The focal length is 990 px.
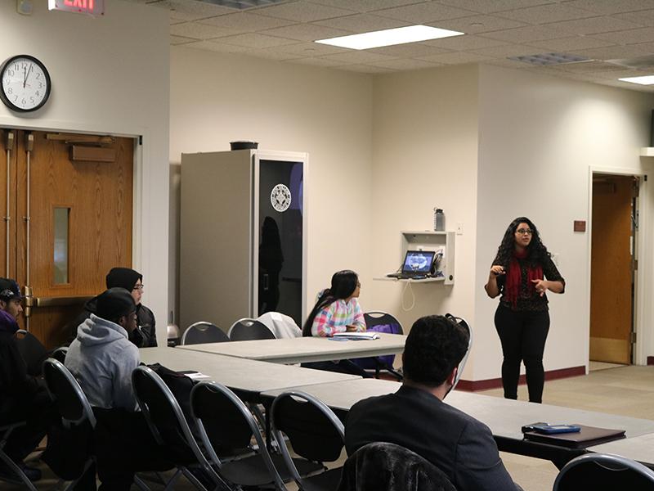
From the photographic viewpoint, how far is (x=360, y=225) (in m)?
10.1

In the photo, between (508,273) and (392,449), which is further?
(508,273)

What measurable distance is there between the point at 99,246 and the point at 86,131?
2.71 feet

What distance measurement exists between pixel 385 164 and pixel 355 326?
3.33 metres

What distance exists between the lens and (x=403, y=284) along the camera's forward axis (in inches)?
389

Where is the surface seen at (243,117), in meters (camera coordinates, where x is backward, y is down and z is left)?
(-9.05, -1.17, 0.77)

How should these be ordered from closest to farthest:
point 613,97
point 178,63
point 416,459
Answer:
point 416,459 < point 178,63 < point 613,97

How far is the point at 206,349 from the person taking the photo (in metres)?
6.26

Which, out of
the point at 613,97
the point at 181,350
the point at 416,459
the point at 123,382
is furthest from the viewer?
the point at 613,97

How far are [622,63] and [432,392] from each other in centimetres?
717

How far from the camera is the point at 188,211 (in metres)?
8.59

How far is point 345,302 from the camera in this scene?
709 centimetres

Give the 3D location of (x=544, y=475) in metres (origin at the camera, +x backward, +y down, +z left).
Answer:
(-6.07, 1.41, -1.34)

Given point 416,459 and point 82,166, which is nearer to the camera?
point 416,459

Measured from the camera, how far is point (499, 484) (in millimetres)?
2768

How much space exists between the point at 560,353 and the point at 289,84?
12.9 ft

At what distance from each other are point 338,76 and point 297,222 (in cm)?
206

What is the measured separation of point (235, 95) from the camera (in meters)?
8.99

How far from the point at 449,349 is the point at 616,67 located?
7289 millimetres

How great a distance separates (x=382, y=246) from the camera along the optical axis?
1011cm

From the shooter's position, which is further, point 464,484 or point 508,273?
point 508,273

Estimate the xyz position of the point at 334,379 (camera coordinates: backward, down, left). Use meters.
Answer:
(-4.88, 0.66, -0.04)

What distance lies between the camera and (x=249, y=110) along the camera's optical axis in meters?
9.11
